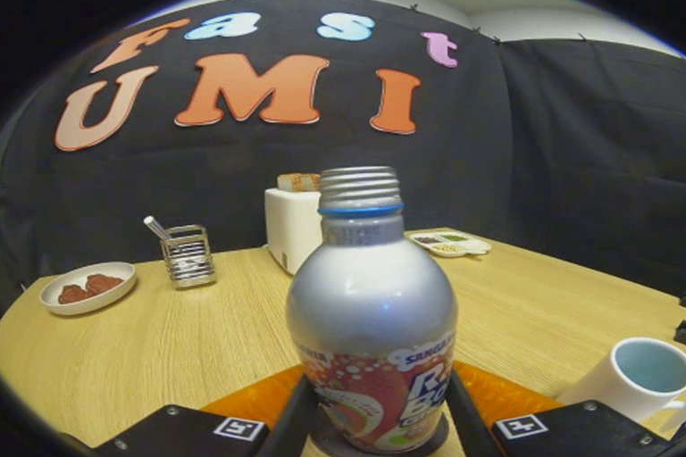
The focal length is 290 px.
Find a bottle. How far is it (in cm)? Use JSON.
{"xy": [371, 300], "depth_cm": 8.5}
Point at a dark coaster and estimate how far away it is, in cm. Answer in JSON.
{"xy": [327, 436], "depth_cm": 13.6}
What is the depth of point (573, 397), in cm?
12.8
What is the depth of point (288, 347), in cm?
23.3
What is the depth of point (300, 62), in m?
0.441
